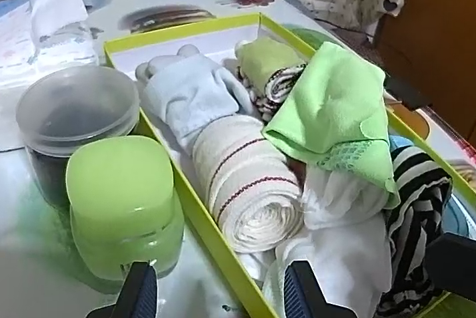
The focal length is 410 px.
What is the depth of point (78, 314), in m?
0.188
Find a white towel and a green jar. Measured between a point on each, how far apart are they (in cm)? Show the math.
White towel: pixel (250, 187), depth ≈ 18.1 cm
Green jar: pixel (120, 181), depth ≈ 17.2 cm
Gap in the image plane ≈ 5.6 cm
Depth gap = 18.1 − 17.2 = 0.9 cm
Straight-line distance = √(gap in the image plane² + depth gap²) = √(5.6² + 0.9²) = 5.7 cm
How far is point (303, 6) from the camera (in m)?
0.840
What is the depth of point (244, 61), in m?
0.281
